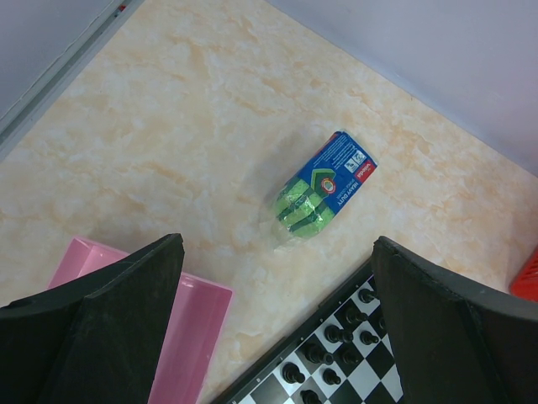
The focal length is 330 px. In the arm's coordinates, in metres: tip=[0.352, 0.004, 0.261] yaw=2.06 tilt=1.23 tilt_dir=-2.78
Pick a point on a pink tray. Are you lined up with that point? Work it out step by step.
Pink tray: pixel (203, 300)
Where the gripper would land, going straight down: (214, 282)
Offset right in the image ≈ -0.003 m
Offset up in the image ≈ -0.013 m
Image right, in the arm's axes = (cos(yaw), sin(yaw)) = (cos(2.06), sin(2.06)) = (-0.470, 0.883)
Image up, in the arm's axes = (-sin(yaw), cos(yaw)) = (-0.883, -0.470)
Move = offset right × image right + offset up × image up = -0.003 × (-0.470, 0.883) + (-0.013) × (-0.883, -0.470) = (0.013, 0.003) m
Target = tip + move = (0.352, 0.004) + (0.013, 0.003) = (0.365, 0.007) m
Length of the move = √(0.013² + 0.003²) = 0.013 m
Lined up (within 0.02 m)? 0.013 < 0.02, so yes
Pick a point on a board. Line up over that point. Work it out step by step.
Board: pixel (365, 369)
Where the gripper would land, going straight down: (214, 282)
Offset right in the image ≈ 0.188 m
Offset up in the image ≈ -0.088 m
Image right, in the arm's axes = (cos(yaw), sin(yaw)) = (cos(2.06), sin(2.06)) = (-0.470, 0.883)
Image up, in the arm's axes = (-sin(yaw), cos(yaw)) = (-0.883, -0.470)
Move = offset right × image right + offset up × image up = 0.188 × (-0.470, 0.883) + (-0.088) × (-0.883, -0.470) = (-0.011, 0.207) m
Target = tip + move = (0.352, 0.004) + (-0.011, 0.207) = (0.341, 0.211) m
Length of the move = √((-0.011)² + 0.207²) = 0.207 m
Lined up before moving (within 0.02 m)? 0.207 ≥ 0.02, so no
